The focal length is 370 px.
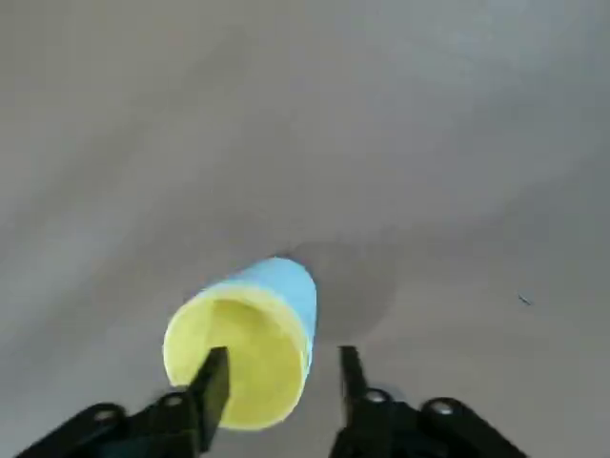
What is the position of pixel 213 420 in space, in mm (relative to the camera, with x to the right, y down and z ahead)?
(-32, 65, 125)

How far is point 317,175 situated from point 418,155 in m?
0.073

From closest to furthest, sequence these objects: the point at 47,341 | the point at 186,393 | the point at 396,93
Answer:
1. the point at 186,393
2. the point at 396,93
3. the point at 47,341

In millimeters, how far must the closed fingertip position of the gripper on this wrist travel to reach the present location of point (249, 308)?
27

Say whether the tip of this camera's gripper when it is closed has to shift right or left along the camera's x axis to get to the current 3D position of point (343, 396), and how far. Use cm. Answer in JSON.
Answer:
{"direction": "right", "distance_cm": 2.2}

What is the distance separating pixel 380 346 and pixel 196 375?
186 mm

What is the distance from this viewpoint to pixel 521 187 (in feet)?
0.822

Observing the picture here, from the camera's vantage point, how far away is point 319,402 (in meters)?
0.295

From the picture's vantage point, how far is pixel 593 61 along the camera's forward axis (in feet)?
0.767

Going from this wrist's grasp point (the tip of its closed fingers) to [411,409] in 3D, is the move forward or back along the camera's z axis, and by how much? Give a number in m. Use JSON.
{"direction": "back", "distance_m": 0.049}

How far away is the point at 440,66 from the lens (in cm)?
24.8

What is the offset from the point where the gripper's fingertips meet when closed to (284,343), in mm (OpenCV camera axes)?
(-1, -6, 1)

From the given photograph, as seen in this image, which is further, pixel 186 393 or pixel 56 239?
pixel 56 239

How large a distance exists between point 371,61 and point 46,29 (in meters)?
0.254

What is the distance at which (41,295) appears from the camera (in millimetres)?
321

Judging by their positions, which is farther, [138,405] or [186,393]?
[138,405]

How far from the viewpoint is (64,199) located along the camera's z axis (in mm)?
305

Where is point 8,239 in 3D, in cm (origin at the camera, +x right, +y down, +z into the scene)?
(-25.9, 0.7, 31.8)

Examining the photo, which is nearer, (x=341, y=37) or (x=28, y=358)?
(x=341, y=37)

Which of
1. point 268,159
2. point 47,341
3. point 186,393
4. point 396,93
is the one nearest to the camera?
point 186,393

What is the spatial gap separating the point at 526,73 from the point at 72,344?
1.359ft

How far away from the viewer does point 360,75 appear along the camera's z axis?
257 millimetres

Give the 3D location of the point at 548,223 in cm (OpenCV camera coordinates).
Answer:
(16.6, -0.5, 25.1)

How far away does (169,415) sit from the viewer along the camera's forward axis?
0.326 ft

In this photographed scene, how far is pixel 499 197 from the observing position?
0.832 ft

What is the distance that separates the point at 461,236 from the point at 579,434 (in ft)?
0.554

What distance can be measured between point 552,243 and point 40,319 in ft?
1.370
